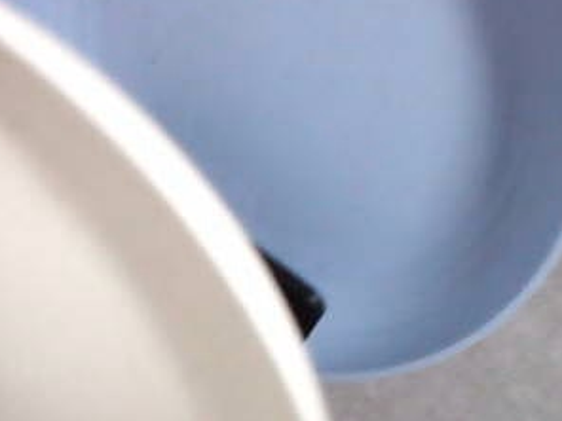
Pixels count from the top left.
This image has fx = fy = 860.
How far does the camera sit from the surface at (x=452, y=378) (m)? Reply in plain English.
The surface at (x=452, y=378) lies at roughly 0.339 m from the camera.

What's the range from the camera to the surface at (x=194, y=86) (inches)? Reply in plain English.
The surface at (x=194, y=86) lies at roughly 11.0 in from the camera.

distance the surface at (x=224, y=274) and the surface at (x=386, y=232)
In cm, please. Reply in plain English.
The distance separating the surface at (x=224, y=274) and the surface at (x=386, y=232) is roughly 13.2 cm.

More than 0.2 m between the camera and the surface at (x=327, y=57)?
Yep

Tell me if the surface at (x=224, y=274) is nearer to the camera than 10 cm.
Nope

